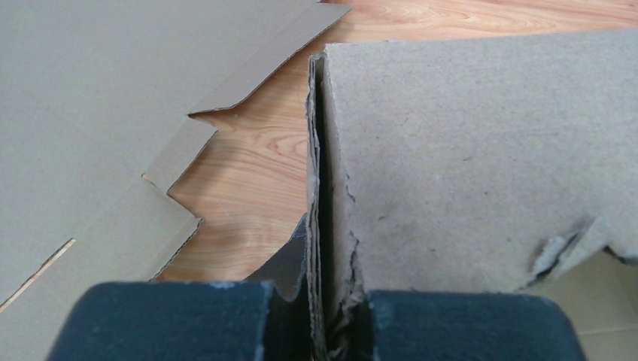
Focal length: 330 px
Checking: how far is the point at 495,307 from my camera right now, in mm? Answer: approx. 32 mm
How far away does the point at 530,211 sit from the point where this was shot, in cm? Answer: approx. 7.1 cm
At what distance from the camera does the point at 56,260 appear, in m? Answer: approx. 0.218 m
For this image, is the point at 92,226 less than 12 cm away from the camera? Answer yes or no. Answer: no
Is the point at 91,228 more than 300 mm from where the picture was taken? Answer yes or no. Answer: no
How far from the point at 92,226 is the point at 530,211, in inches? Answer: approx. 10.4 in
